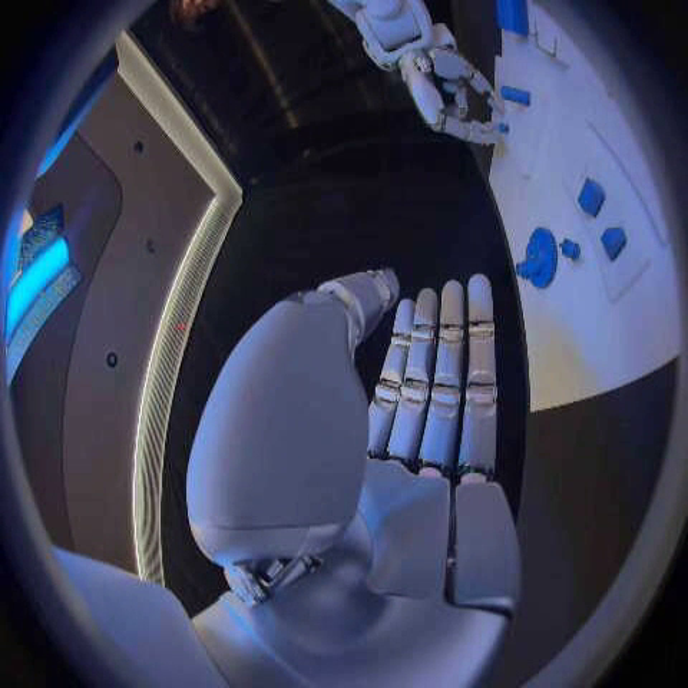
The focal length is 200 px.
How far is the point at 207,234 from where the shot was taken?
1.213m

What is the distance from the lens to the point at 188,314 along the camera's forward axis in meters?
1.125

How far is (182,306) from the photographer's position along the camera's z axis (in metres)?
1.102

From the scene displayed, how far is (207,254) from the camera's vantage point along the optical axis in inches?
47.89

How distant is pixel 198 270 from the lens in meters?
1.176

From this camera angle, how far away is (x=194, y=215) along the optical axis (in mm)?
1157

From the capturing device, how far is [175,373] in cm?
105.3

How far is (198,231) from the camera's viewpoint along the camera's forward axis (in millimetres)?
1163
